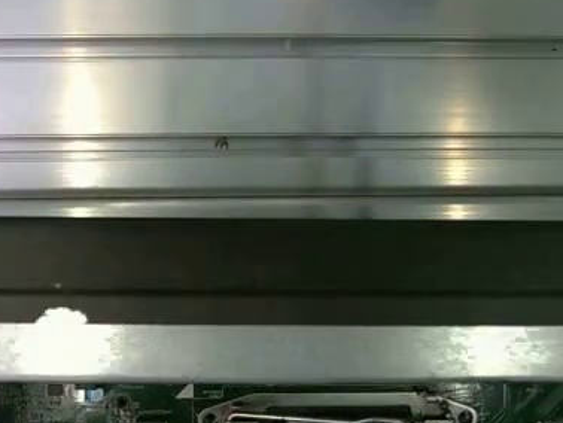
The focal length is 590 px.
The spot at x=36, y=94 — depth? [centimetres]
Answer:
That's 23 centimetres.
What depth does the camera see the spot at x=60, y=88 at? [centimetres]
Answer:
Approximately 23 centimetres.
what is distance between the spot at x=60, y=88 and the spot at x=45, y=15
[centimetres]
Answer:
Close to 3 centimetres.
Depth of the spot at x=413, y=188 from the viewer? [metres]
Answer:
The spot at x=413, y=188 sits about 0.24 metres away.
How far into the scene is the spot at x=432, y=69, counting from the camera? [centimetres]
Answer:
It's roughly 24 centimetres from the lens.
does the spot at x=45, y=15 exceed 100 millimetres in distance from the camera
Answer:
Yes.
